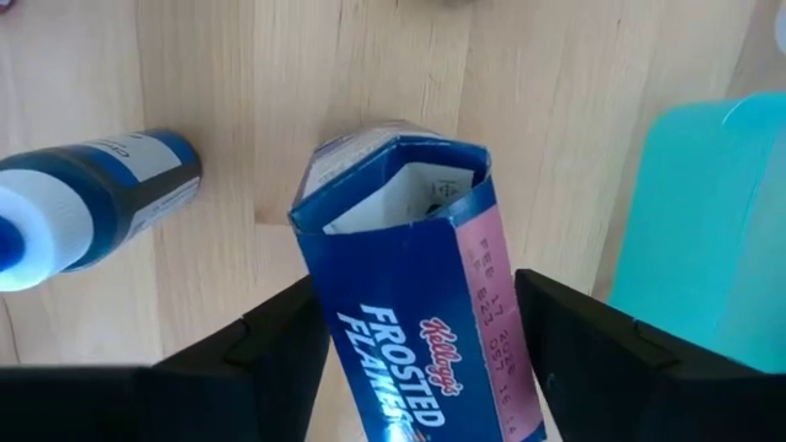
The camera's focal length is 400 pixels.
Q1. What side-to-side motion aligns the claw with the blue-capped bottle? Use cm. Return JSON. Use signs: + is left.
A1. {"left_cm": 9.0}

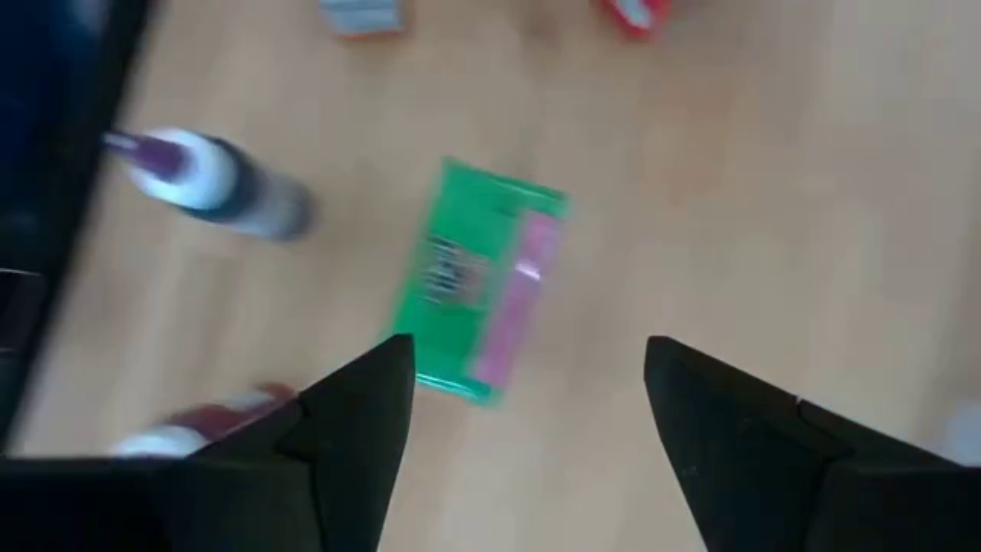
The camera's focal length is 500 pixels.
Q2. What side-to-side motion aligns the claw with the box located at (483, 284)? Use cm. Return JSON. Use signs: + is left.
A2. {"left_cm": 1.2}

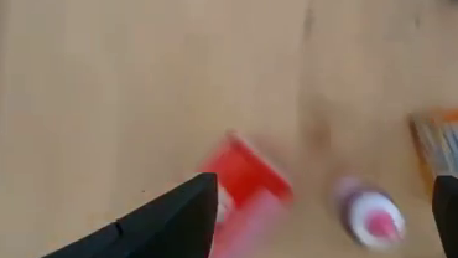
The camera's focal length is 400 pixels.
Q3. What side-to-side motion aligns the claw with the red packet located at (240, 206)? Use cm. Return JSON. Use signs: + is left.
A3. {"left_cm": 3.2}

